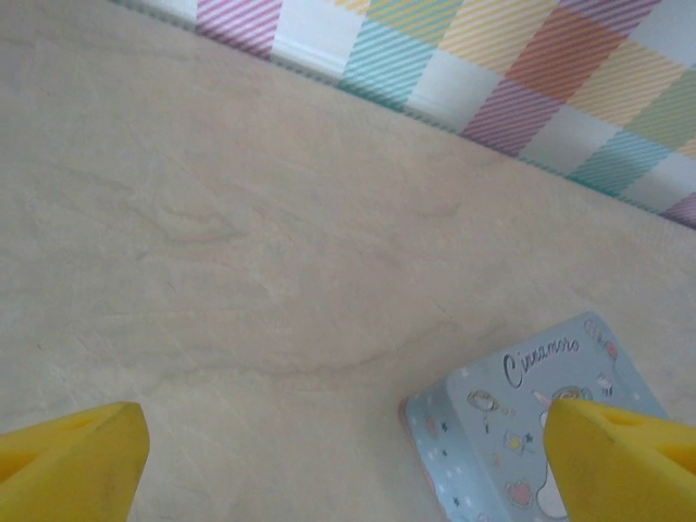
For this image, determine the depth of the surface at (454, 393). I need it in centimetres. The surface at (454, 393) sits about 27.0 cm away.
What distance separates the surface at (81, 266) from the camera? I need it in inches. The surface at (81, 266) sits about 12.0 in away.
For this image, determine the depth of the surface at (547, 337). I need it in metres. Maybe 0.318 m.
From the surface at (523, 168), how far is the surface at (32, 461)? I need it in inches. I get 23.1 in.
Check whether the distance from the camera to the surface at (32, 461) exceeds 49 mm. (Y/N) Y.
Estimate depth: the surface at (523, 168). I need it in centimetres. Around 55.6 cm.
